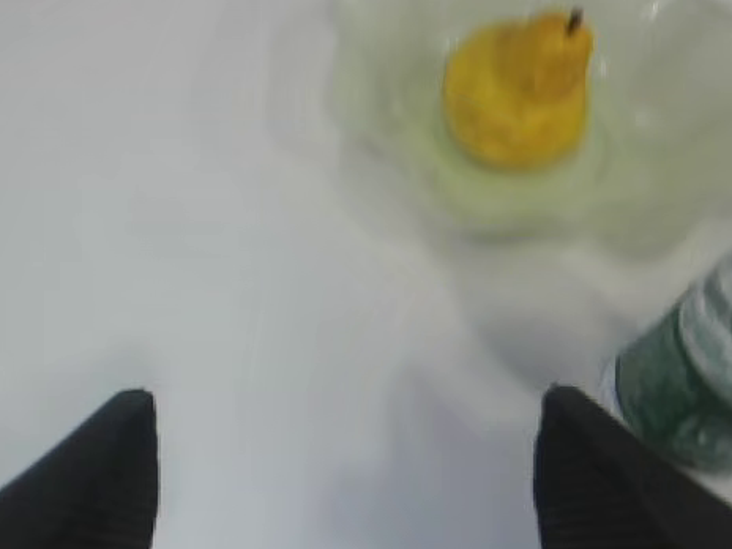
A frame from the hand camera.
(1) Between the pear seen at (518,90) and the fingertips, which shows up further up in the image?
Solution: The pear seen at (518,90) is further up in the image.
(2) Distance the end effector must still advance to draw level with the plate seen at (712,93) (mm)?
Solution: The plate seen at (712,93) lies ahead of the gripper tips, along the gripper axis, by 287 mm.
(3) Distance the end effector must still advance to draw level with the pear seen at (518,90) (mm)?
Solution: The pear seen at (518,90) lies ahead of the gripper tips, along the gripper axis, by 244 mm.
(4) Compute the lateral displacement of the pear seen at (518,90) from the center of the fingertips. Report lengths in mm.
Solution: I need to move sideways to line up with the pear seen at (518,90), and the move is 78 mm right.
